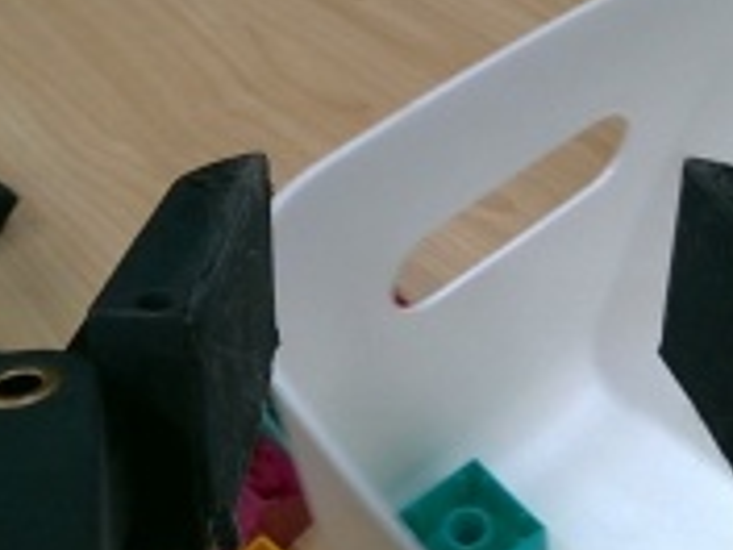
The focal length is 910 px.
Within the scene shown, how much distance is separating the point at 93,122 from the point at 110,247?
3.37 inches

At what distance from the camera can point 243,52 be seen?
1.497 feet

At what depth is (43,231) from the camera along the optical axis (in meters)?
0.384

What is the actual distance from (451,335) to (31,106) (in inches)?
11.46

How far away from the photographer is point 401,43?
1.473 ft

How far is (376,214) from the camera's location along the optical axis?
19.3cm

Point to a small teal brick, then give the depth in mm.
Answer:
(472, 527), 259 mm

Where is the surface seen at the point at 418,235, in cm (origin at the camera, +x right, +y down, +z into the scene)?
(1.2, -0.9, 20.7)

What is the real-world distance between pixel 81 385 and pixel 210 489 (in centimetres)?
1.6

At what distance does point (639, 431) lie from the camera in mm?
294

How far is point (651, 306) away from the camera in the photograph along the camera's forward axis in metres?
0.301

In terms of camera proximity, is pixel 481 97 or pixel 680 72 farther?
pixel 680 72

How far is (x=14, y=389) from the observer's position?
0.073 metres

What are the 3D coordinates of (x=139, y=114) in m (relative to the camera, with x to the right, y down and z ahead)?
(-0.108, -0.077, 0.430)

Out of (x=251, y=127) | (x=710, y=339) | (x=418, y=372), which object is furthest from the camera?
(x=251, y=127)

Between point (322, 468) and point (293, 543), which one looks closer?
point (322, 468)

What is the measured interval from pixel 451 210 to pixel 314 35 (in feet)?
0.907

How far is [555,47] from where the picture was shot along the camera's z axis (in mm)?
204
